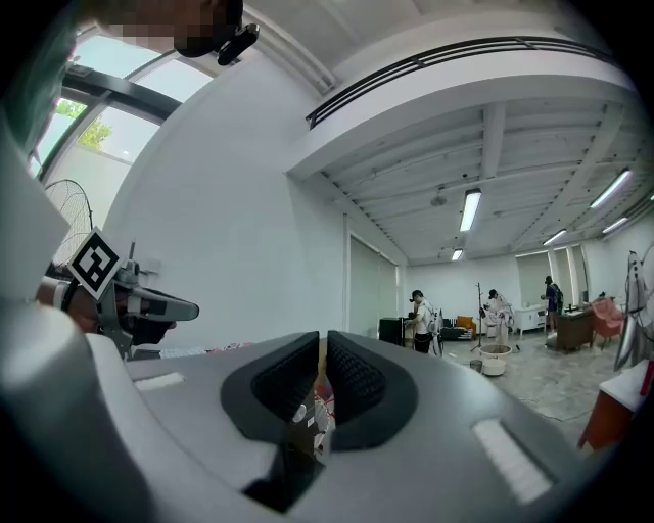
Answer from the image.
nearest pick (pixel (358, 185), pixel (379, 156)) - Pixel (379, 156)
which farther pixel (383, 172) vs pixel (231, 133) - Pixel (383, 172)
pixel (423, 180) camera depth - 1.71 metres
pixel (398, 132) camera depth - 1.17 metres
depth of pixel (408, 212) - 2.48 metres
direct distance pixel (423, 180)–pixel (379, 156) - 0.73 metres
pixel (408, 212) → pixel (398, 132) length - 1.59 metres
